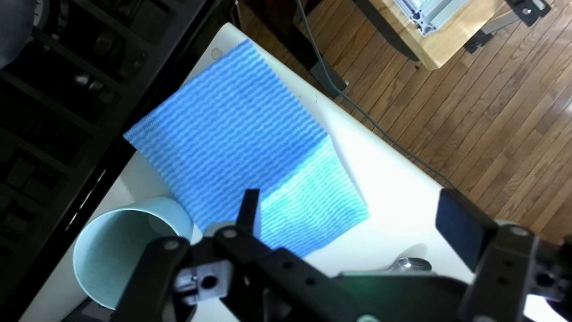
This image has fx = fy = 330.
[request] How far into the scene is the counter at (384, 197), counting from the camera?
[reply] 41.1 centimeters
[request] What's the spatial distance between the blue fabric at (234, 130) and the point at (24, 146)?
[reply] 21.4 centimeters
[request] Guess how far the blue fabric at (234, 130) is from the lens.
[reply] 33.7 centimeters
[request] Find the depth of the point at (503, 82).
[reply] 135.2 centimeters
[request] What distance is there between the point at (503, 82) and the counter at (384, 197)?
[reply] 127.2 centimeters
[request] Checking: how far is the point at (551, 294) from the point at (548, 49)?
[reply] 166.6 centimeters
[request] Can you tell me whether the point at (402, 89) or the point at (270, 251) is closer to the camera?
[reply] the point at (270, 251)
